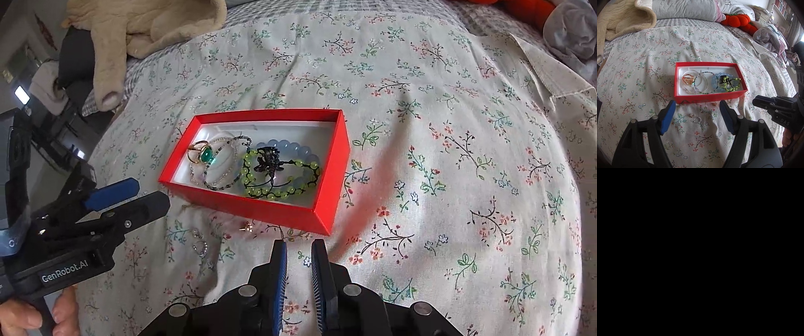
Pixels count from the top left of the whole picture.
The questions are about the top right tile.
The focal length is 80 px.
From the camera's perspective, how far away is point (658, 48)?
313 mm

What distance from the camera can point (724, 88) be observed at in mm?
177

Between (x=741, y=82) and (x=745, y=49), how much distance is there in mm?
344

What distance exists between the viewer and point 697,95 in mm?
154

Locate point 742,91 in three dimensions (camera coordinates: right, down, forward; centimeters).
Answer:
(11.0, 2.5, 17.1)

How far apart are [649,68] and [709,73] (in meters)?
0.18

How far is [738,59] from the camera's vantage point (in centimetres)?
32.2

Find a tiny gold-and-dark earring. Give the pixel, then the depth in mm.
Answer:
(692,115), 183 mm

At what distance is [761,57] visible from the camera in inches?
15.40

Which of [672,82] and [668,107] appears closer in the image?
[668,107]

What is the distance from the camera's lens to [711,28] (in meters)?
0.42

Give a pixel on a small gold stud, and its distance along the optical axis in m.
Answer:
(714, 103), 0.202 m

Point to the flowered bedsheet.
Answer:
(648,64)

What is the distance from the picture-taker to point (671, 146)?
0.13 meters

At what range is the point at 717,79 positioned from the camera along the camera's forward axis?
0.19m

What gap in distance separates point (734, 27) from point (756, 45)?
337mm

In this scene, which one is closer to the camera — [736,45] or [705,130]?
[705,130]

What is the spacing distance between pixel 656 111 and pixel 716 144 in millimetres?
166

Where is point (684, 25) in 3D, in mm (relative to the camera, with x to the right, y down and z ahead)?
(-69, -318, 373)

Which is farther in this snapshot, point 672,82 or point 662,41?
point 662,41
